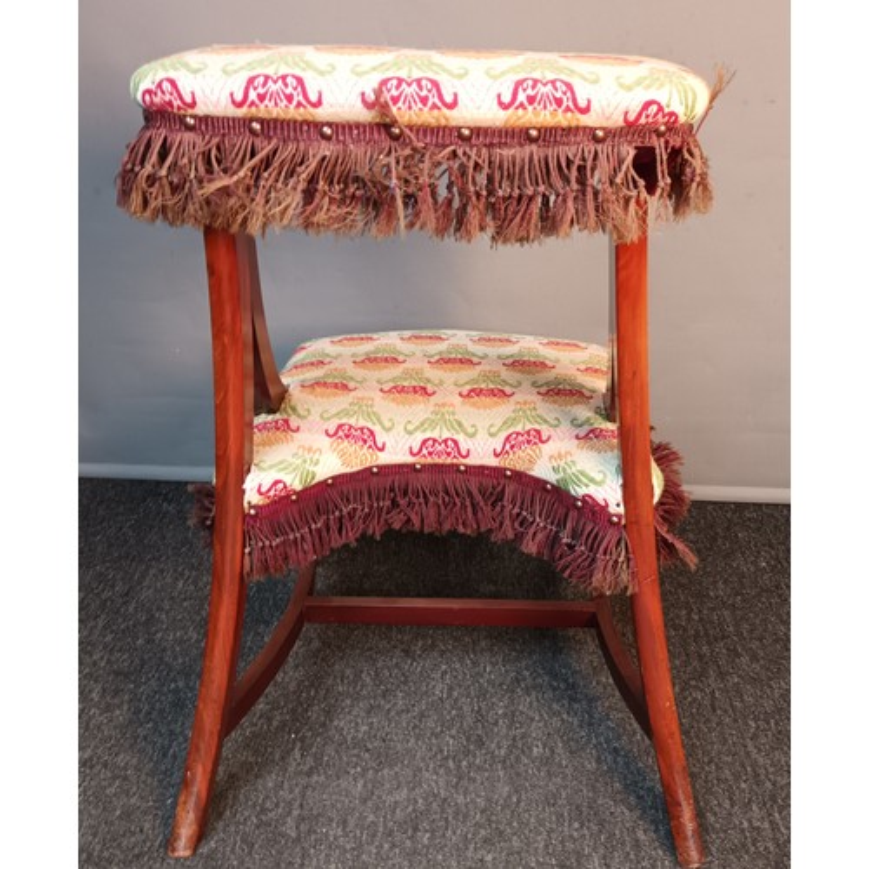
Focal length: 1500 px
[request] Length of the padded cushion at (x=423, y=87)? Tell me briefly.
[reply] I'd say 0.5 m.
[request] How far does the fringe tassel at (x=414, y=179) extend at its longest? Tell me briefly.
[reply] About 0.5 m.
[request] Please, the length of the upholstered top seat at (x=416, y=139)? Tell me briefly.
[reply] I'd guess 0.5 m.
